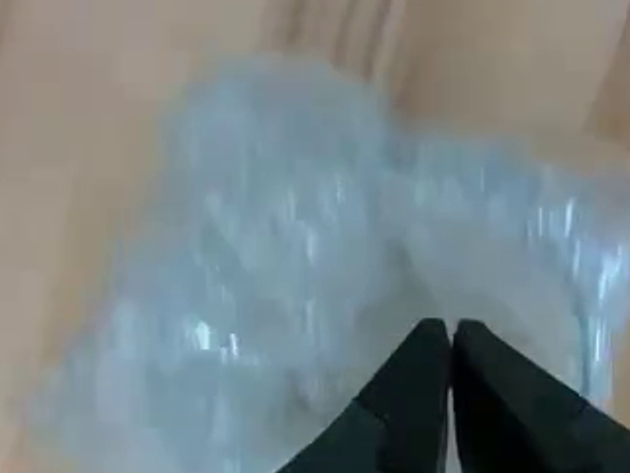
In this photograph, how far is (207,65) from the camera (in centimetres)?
19.9

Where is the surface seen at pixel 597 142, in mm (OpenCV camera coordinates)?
(91, -30, 194)

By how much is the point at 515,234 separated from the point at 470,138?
0.112 ft

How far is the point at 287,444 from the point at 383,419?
15.1 cm

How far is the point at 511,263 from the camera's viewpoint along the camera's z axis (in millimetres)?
200

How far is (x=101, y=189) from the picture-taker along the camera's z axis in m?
0.205

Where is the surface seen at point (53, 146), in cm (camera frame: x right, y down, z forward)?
(-7.7, -2.7, 20.5)

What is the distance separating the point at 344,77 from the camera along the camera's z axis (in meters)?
0.197

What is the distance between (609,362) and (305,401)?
0.336 feet

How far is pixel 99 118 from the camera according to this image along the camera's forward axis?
0.203 metres

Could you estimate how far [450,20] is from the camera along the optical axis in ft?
0.633

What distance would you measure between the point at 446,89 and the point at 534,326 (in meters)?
0.082

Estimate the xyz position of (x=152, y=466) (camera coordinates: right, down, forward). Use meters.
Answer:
(-0.052, 0.075, 0.214)

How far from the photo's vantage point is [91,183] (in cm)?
20.5

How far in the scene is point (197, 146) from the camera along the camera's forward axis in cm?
20.2

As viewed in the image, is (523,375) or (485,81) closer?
(523,375)

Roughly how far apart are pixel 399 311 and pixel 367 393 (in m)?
0.130

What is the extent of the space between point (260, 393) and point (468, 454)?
0.422 feet

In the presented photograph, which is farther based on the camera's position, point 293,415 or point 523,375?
point 293,415

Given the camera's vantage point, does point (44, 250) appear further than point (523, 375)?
Yes

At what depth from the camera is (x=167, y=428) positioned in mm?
213
